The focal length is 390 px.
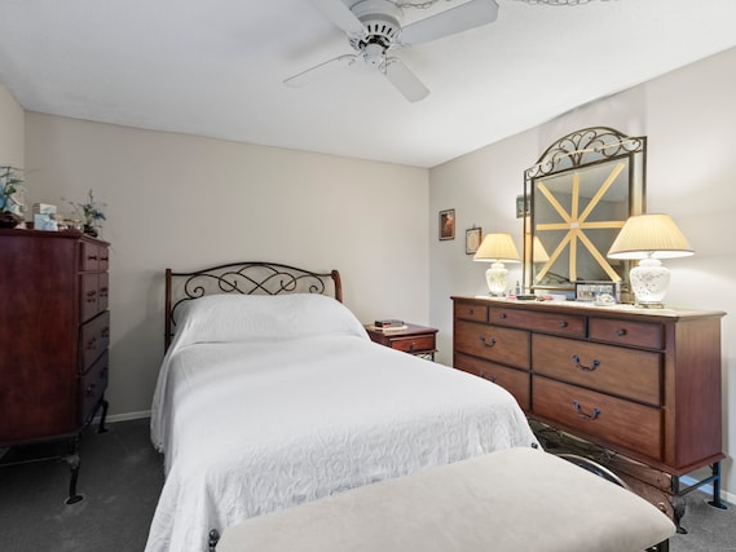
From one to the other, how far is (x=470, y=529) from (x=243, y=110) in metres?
2.86

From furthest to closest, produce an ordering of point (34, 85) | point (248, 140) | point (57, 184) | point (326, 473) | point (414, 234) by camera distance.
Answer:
point (414, 234)
point (248, 140)
point (57, 184)
point (34, 85)
point (326, 473)

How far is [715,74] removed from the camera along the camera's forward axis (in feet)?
7.28

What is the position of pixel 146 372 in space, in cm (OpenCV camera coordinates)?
(-184, 80, 315)

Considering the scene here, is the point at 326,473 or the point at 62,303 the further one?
the point at 62,303

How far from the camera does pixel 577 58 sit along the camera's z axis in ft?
7.23

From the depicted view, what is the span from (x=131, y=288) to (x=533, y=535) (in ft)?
10.5

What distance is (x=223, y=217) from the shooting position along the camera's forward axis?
3412 mm

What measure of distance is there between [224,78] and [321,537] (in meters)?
2.45

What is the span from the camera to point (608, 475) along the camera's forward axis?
1531mm

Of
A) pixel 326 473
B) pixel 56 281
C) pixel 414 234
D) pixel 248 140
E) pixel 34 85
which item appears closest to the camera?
pixel 326 473

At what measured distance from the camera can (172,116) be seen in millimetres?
2900

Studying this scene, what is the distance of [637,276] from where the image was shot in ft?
7.31

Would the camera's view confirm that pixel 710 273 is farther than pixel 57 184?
No

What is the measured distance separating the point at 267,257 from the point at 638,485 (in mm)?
3070

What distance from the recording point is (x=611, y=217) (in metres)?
2.67

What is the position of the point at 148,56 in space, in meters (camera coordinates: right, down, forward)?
(-1.22, -1.21, 2.10)

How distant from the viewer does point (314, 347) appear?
2.65 m

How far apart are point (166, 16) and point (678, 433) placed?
123 inches

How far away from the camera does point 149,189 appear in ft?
10.3

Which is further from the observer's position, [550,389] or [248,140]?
[248,140]

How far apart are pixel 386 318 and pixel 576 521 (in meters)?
3.13

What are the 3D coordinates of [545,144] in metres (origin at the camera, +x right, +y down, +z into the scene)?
(1.38, -1.03, 3.12)
